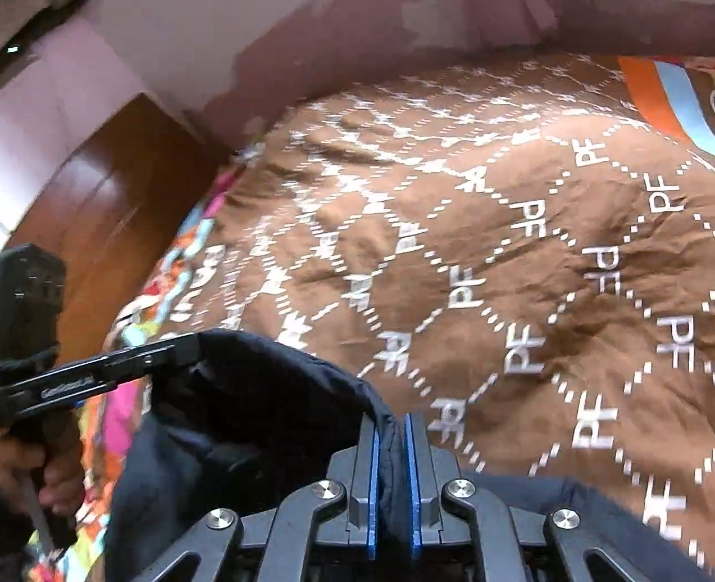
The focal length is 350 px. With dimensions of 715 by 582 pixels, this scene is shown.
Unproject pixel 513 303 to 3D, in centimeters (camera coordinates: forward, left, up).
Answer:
(20.7, -10.0, -0.7)

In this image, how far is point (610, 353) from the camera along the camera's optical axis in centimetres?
15.4

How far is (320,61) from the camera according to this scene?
2.749 ft

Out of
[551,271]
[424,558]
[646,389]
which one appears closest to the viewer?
[424,558]

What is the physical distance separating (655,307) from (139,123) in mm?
1382

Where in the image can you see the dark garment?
(271, 397)

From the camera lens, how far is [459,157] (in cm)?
30.2

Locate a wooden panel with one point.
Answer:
[91, 234]

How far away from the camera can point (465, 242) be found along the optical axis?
0.250 metres

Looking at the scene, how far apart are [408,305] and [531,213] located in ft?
0.380

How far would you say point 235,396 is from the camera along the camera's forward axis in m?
0.186

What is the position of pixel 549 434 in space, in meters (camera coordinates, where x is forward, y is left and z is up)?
(0.162, -0.108, -0.079)

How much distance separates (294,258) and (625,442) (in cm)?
33.7

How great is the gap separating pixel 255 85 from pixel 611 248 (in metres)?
1.139

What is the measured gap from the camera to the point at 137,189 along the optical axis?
0.947 m

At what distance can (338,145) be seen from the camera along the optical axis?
0.546 meters

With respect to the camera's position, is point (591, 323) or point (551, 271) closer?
point (591, 323)

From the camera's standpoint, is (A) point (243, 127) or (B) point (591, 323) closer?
(B) point (591, 323)

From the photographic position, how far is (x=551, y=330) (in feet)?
0.601
